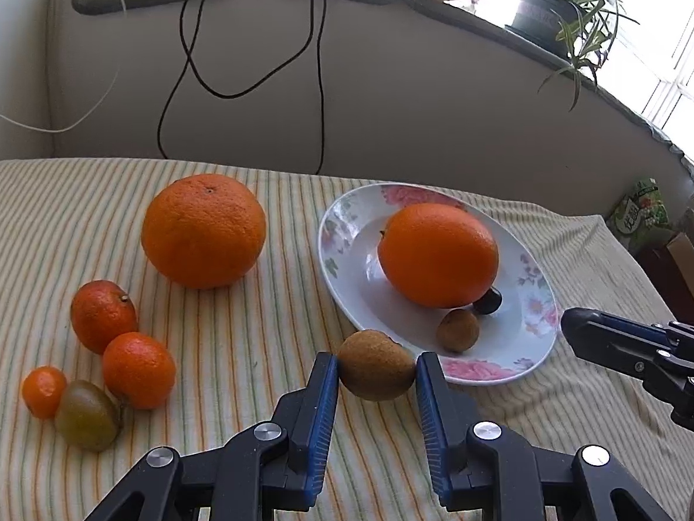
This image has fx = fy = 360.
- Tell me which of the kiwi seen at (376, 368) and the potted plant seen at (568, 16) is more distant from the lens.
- the potted plant
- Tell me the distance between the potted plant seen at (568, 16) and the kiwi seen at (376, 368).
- 55.6 centimeters
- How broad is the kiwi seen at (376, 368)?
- 2.6 centimeters
